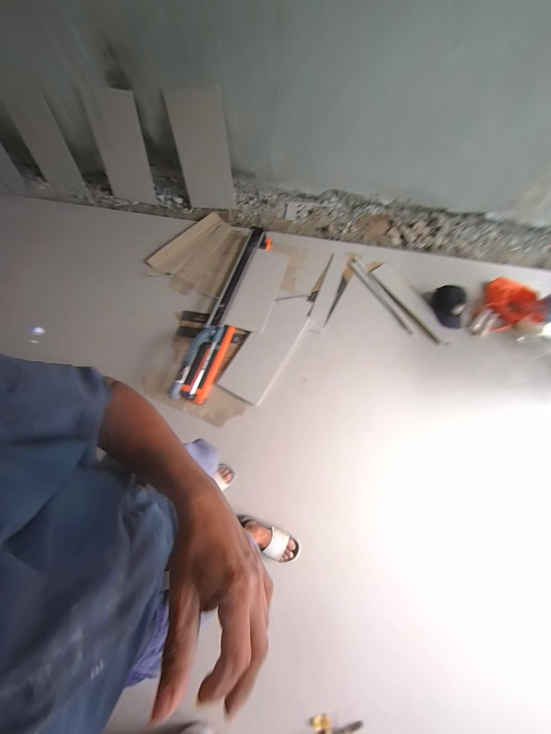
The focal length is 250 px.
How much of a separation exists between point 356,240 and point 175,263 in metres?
1.25

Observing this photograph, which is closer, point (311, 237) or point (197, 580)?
point (197, 580)

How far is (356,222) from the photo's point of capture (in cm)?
177.4

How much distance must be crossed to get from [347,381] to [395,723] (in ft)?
4.13

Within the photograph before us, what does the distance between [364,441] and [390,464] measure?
173 millimetres

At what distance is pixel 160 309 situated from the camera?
64.37 inches

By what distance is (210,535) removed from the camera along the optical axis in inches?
8.14

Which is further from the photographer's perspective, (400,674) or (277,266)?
(277,266)

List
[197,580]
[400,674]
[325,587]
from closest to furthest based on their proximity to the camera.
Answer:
1. [197,580]
2. [400,674]
3. [325,587]

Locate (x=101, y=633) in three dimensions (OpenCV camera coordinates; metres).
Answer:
(-0.121, 0.184, 0.172)

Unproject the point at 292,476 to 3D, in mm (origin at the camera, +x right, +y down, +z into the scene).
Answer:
(97, 626, 1422)

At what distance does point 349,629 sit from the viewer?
1058 millimetres

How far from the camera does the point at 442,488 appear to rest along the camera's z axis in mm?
1258

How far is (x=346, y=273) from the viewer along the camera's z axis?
1.57 m

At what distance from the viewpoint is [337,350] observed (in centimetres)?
140.2

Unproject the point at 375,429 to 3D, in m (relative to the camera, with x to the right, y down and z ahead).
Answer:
(0.539, 0.336, 1.344)

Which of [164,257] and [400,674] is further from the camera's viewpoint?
[164,257]

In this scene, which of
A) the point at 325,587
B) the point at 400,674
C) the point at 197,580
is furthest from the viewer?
the point at 325,587

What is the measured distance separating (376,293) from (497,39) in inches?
41.89

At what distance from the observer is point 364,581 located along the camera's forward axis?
115.5cm

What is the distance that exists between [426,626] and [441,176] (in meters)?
2.33

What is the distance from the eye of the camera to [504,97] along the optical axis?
116.1 cm

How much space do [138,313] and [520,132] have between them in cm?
236.3
